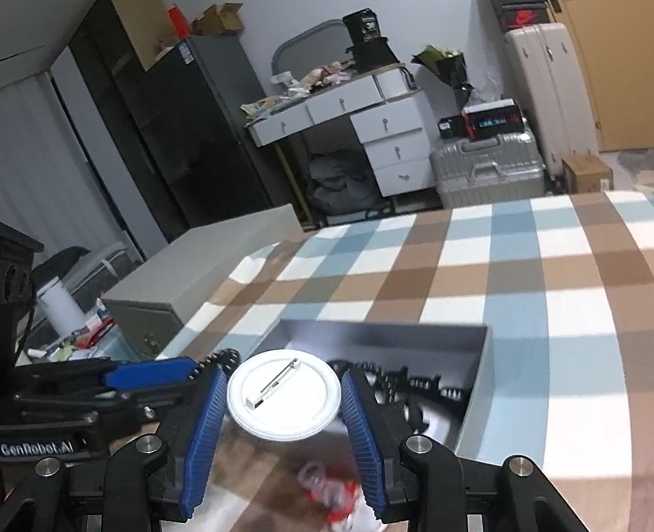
Range to the surface at (167, 97), in m? A rough figure will do. Use a full sentence.

The surface at (167, 97) lies at roughly 2.0 metres from the camera.

Range to the surface at (76, 189), in m? A rough figure will do. Use a full sentence.

The surface at (76, 189) lies at roughly 2.7 metres from the camera.

Range to the surface at (522, 183), in m? A rough figure will do. Use a full sentence.

The surface at (522, 183) lies at roughly 1.2 metres from the camera.

Range to the surface at (72, 154), in m? A rough figure will do. Use a full sentence.

The surface at (72, 154) lies at roughly 2.7 metres from the camera.

Range to the surface at (315, 269), in m? A rough figure will do. Use a full sentence.

The surface at (315, 269) lies at roughly 0.5 metres from the camera.

Range to the surface at (230, 514), in m? A rough figure will do. Use a full sentence.

The surface at (230, 514) lies at roughly 0.2 metres from the camera.

